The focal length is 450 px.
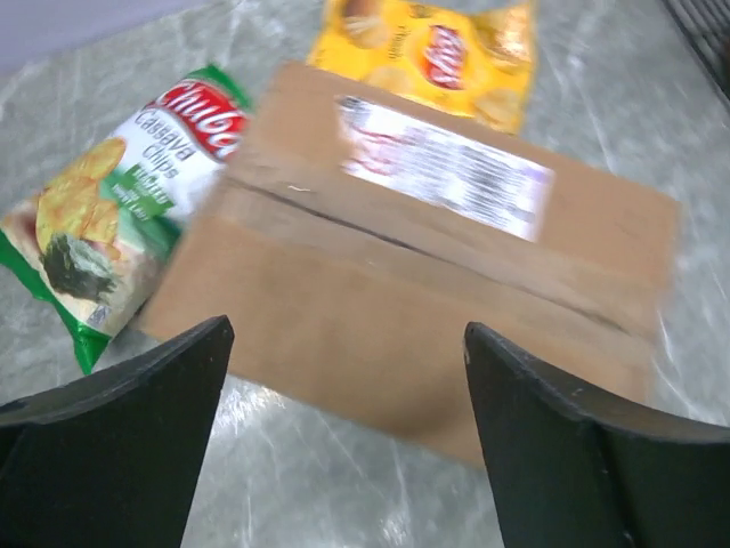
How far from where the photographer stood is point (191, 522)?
36.3 centimetres

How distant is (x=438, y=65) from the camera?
1.548 feet

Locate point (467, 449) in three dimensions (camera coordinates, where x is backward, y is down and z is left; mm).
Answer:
(-212, 82, -49)

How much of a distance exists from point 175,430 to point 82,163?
1.135ft

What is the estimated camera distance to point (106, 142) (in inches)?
14.77

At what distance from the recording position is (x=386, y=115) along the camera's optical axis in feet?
0.868

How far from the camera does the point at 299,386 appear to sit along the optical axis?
21.5cm

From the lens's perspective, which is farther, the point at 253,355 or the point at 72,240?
the point at 72,240

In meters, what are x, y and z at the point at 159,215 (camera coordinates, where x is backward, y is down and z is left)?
(-0.342, -0.047, 0.157)

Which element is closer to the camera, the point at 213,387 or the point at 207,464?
the point at 213,387

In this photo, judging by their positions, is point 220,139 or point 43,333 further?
point 43,333

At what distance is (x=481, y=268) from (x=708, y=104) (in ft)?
1.586

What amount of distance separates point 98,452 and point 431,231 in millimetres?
195

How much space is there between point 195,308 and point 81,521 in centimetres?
15.5

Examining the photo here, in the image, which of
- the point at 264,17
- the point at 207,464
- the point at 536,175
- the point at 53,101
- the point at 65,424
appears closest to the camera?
the point at 65,424

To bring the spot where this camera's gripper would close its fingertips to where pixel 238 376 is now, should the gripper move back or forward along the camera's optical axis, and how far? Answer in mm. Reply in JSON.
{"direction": "forward", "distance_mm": 67}

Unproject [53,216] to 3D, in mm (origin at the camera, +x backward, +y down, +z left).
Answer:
(-346, -47, 243)

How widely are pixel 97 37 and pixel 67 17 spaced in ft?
0.100

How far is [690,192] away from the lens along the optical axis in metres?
0.483

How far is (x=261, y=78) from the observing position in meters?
0.490

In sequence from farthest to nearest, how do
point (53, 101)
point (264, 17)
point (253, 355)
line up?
point (264, 17), point (53, 101), point (253, 355)

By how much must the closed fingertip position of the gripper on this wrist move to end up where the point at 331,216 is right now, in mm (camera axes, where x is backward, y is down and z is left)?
(-93, -50, 12)

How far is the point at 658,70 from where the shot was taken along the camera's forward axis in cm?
52.9

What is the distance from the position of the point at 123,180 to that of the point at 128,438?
1.019ft

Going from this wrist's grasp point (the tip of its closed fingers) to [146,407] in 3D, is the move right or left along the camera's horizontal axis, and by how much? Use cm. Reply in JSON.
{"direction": "left", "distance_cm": 4.0}

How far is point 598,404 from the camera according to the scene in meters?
0.081

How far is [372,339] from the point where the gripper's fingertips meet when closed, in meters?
0.077
